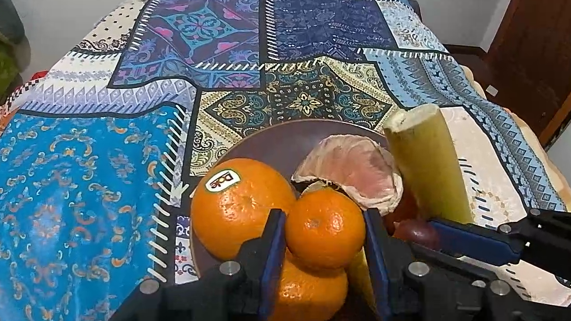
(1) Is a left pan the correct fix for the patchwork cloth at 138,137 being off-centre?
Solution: yes
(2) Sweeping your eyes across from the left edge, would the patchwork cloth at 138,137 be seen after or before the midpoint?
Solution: before
